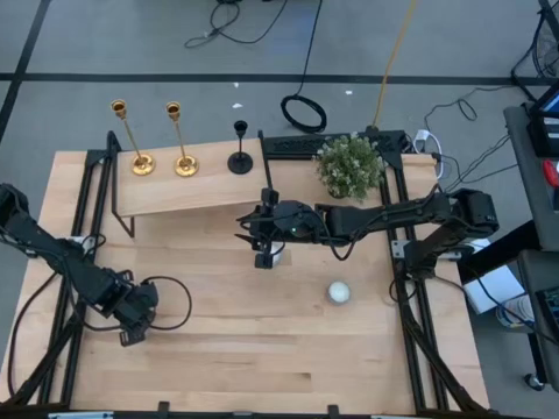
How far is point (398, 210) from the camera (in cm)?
69.8
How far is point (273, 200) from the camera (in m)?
0.836
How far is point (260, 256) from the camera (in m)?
0.800
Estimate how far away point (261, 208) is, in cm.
83.1
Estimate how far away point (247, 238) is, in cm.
84.1
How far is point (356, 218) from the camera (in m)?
0.731
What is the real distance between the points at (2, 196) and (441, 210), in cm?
80.1
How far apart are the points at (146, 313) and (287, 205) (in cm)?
36.3
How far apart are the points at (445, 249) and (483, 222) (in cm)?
17.2
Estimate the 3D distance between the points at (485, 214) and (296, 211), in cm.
33.6
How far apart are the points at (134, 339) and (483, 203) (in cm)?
76.9
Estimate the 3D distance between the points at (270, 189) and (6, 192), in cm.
52.8
